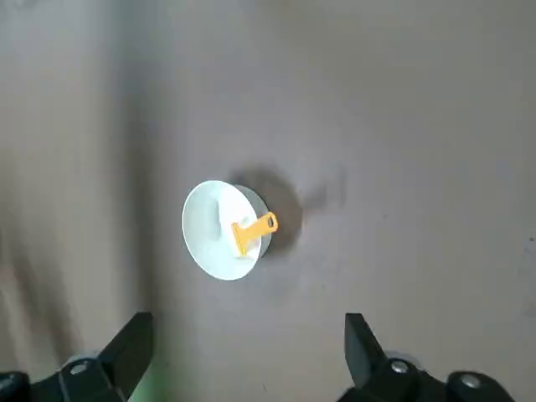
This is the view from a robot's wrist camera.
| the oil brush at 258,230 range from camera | 338 mm |
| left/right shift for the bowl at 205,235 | 75 mm left |
